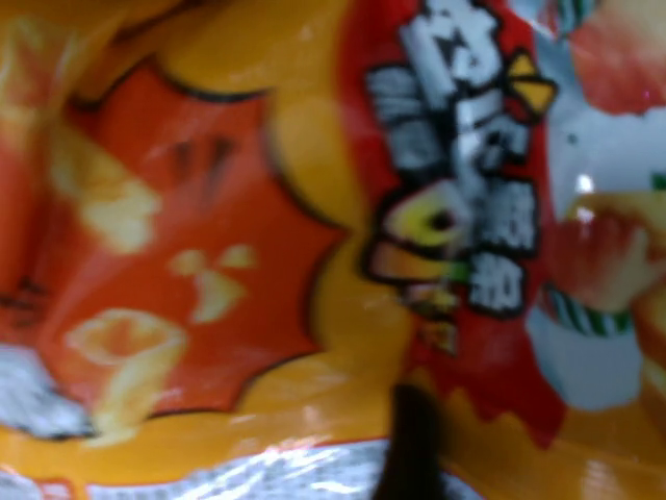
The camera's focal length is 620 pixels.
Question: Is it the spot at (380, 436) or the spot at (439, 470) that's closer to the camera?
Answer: the spot at (439, 470)

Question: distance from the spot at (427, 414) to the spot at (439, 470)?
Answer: about 1.8 centimetres

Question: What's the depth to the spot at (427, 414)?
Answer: about 10.2 centimetres

